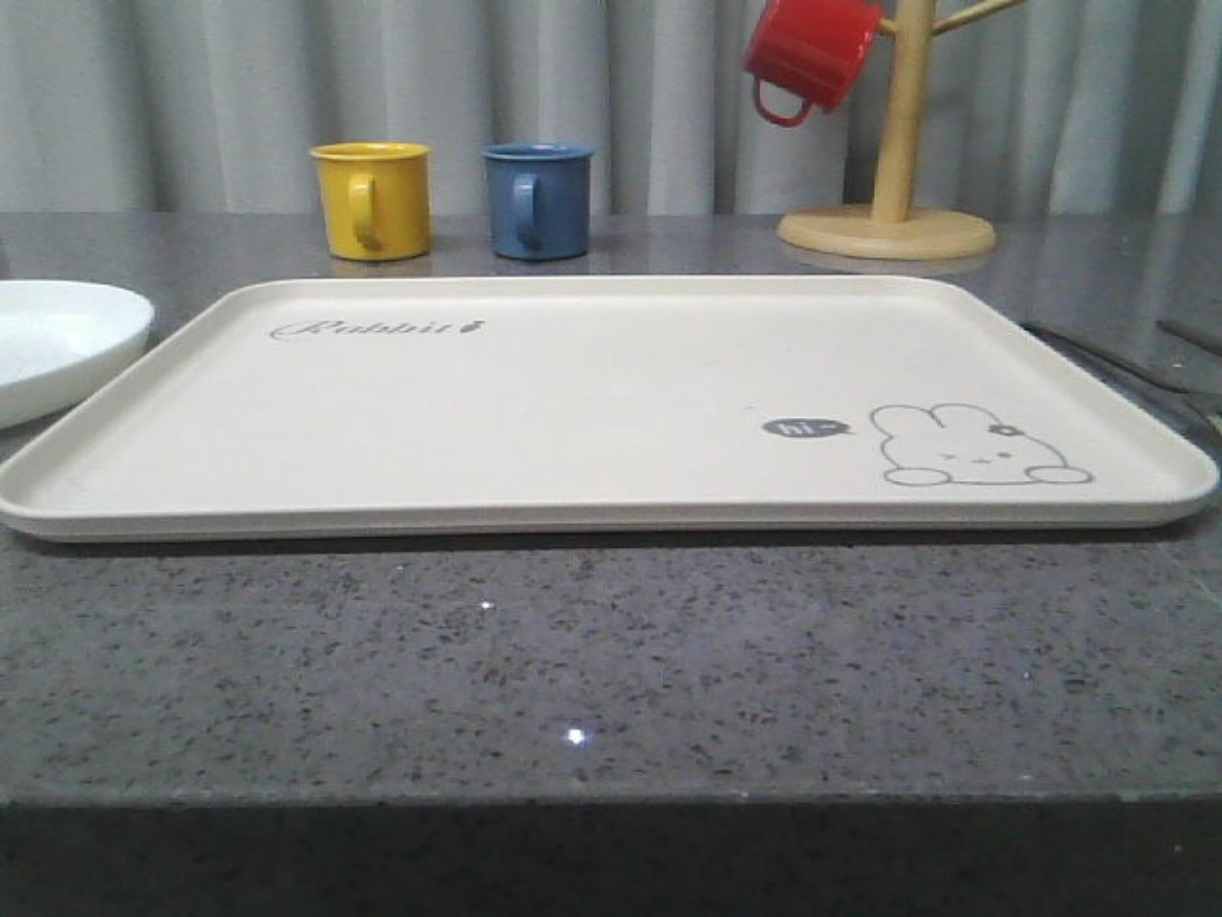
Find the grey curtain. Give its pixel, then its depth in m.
(109, 107), 0.749 m
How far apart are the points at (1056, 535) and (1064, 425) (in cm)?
9.3
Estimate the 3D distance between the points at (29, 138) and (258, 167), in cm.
18.0
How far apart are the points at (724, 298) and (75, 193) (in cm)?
57.8
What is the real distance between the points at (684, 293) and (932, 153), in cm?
37.3
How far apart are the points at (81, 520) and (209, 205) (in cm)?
65.7
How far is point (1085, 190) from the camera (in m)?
0.77
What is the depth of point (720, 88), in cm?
80.6
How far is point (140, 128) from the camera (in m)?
0.77
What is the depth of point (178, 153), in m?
0.82
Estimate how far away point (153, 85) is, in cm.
80.3
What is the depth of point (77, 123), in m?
0.75
